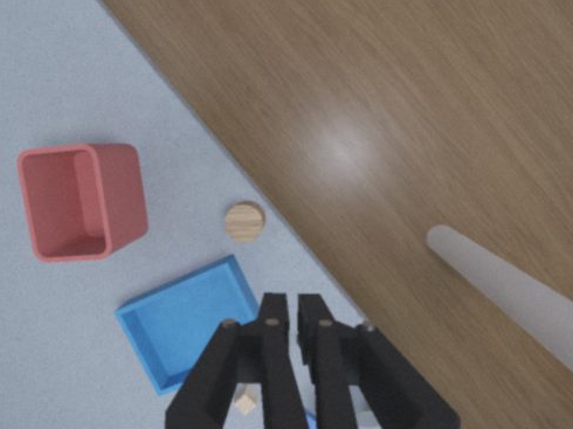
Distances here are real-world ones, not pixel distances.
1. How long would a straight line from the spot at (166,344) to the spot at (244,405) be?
~12.9 cm
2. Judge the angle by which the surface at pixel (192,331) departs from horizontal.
~0°
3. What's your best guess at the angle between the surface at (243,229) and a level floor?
~0°
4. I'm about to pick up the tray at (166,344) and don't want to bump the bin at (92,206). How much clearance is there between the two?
~6.9 cm
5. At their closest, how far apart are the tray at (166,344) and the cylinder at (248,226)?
~2.8 cm
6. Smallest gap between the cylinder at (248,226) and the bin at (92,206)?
~10.9 cm
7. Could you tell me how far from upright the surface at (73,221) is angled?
~0°
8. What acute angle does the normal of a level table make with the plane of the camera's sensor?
~77°
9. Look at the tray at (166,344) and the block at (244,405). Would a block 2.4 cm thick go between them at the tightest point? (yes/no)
yes
